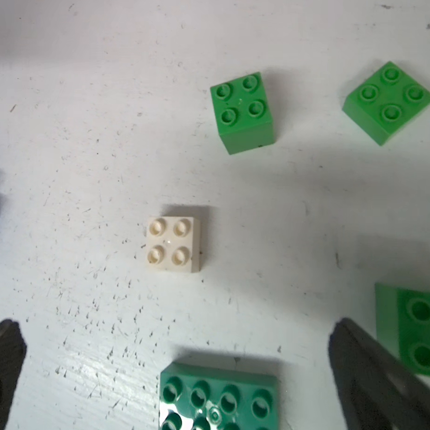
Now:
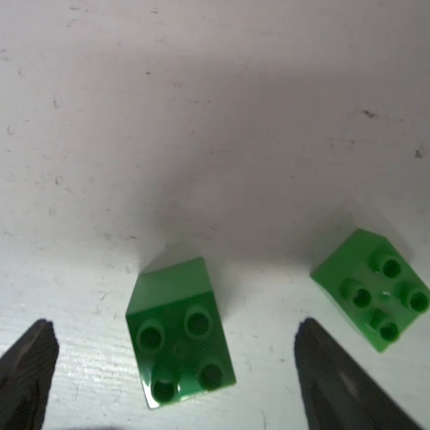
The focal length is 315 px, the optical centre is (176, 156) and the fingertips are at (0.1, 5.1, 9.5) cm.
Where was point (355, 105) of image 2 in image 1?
[374, 2]
